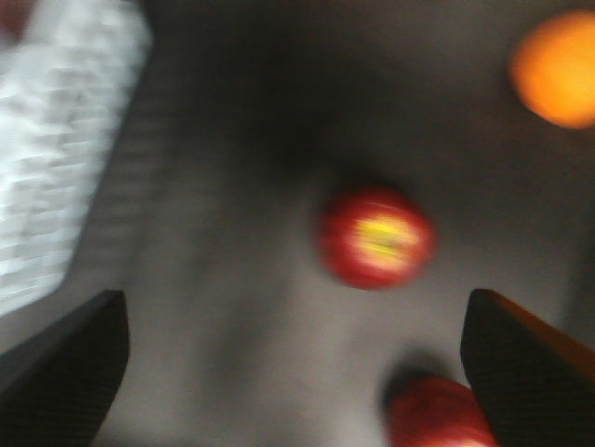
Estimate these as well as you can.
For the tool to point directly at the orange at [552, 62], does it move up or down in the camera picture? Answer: up
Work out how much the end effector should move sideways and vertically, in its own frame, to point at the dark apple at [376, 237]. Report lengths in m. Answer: right by 0.052 m / down by 0.056 m
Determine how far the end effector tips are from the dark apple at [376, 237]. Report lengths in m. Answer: 0.188 m
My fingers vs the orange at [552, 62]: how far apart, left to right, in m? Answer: right by 0.188 m
